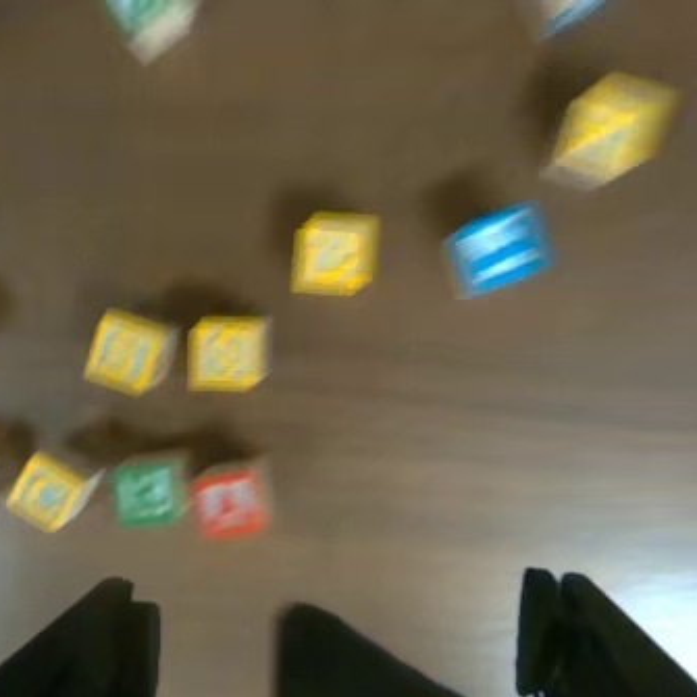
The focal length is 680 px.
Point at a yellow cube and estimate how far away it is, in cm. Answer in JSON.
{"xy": [229, 340], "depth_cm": 32.3}
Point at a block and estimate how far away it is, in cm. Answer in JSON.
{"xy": [340, 236], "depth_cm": 31.3}
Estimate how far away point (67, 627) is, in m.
0.074
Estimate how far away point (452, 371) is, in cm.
34.6
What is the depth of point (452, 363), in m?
0.346
